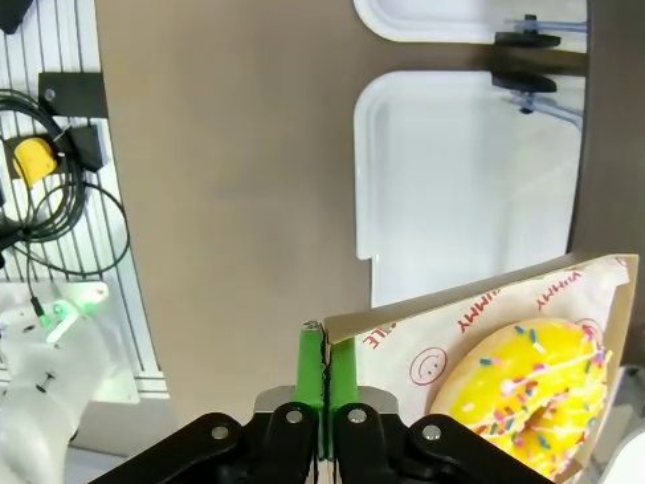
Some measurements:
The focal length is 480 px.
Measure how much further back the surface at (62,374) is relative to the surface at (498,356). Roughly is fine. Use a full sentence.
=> The surface at (62,374) is more remote from the camera than the surface at (498,356) by 41 cm.
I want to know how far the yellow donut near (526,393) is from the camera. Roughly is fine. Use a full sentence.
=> From the look of it, the yellow donut near (526,393) is 16 cm from the camera.
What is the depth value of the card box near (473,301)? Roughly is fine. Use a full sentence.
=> The image puts the card box near (473,301) at a depth of 16 cm.
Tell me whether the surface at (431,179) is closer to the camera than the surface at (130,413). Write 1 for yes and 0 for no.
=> 1
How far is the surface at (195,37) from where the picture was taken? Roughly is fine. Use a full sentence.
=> The surface at (195,37) sits 40 cm from the camera.
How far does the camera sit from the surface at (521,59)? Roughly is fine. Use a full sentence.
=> Measured from the camera, the surface at (521,59) is 41 cm away.
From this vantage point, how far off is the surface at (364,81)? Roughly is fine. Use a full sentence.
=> Looking through the camera, the surface at (364,81) is about 43 cm away.
